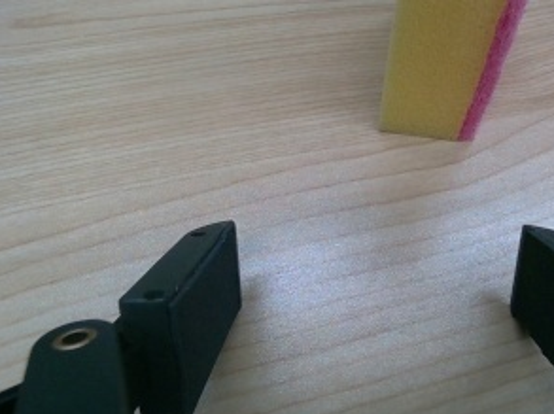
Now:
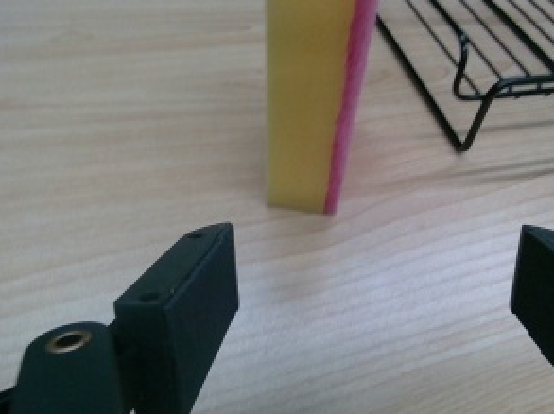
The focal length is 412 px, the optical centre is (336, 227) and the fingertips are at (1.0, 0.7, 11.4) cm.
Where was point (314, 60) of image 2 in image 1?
out of view
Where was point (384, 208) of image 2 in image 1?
[541, 131]
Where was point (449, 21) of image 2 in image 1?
out of view
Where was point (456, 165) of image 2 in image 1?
out of view
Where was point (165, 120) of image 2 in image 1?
[237, 28]
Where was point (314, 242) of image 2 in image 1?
[448, 179]
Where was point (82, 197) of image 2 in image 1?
[143, 127]
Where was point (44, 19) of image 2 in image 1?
out of view
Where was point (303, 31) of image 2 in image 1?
out of view
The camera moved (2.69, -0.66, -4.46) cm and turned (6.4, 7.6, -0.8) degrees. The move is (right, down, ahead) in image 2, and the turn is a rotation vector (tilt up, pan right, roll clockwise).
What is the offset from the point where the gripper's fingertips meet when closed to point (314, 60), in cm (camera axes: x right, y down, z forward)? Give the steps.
Same point in image 1: out of view, so can't triangulate
Estimated depth: about 12.6 cm
Right of the camera = (x - centre x) * depth / focal length = (314 - 336) * 12.6 / 412 = -0.7 cm
Down from the camera = (y - centre y) * depth / focal length = (60 - 227) * 12.6 / 412 = -5.1 cm
From the fingertips = (right, down, depth) - fingertips = (-0.7, -5.1, 12.6) - (1.0, 0.7, 11.4) = (-1.7, -5.8, 1.2) cm
Would closing now pinch that exact spot? no
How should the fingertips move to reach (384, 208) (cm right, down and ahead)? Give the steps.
Same point in image 1: (541, 131)
Lens distortion: small
Corrected for the turn = (541, 131) rotated by (-6.4, -7.6, 0.8) degrees = (475, 185)
Disparity in x = 475 - 384 = 91 px
Pixels from centre = 475 - 336 = 139 px
Depth = (focal length * move right - pixels from centre * move ahead) / disparity = (412 * 2.69 - 139 * (-4.46)) / 91 = (1108.28 - (-619.94)) / 91 = 1728.22 / 91 = 19.0 cm
Right of the camera = (x - centre x) * depth / focal length = (384 - 336) * 19.0 / 412 = 2.2 cm
Down from the camera = (y - centre y) * depth / focal length = (208 - 227) * 19.0 / 412 = -0.9 cm
From the fingertips = (right, down, depth) - fingertips = (2.2, -0.9, 19.0) - (1.0, 0.7, 11.4) = (1.2, -1.6, 7.6) cm
Would closing now pinch that exact spot? no
